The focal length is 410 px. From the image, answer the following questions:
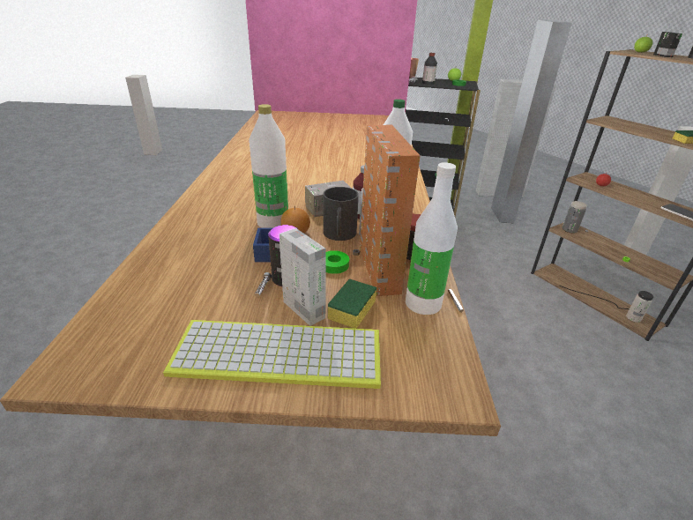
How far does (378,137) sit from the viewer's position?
31.67 inches

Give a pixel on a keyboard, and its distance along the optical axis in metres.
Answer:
(278, 354), 0.710 metres

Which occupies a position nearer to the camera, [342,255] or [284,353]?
[284,353]

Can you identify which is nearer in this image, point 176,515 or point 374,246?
point 374,246

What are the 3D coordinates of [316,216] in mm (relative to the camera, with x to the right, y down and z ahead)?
(-87, -125, 1180)

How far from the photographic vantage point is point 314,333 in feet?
2.483

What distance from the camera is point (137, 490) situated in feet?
4.178

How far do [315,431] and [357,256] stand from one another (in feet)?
2.555

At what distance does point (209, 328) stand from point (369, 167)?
455 millimetres

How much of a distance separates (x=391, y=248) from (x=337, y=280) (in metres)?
0.167

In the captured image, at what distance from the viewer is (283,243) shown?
2.513 feet

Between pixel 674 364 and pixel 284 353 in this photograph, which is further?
pixel 674 364

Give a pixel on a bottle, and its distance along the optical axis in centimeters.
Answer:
[433,247], 75.1 centimeters

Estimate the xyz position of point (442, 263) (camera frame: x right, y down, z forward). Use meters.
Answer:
(0.179, 0.007, 0.772)

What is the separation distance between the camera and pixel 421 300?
32.32 inches

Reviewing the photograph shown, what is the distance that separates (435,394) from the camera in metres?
0.672

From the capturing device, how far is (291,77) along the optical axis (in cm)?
209.2

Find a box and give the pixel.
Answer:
[387,206]

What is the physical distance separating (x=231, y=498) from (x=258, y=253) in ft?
2.688

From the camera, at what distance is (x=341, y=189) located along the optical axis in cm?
108.9
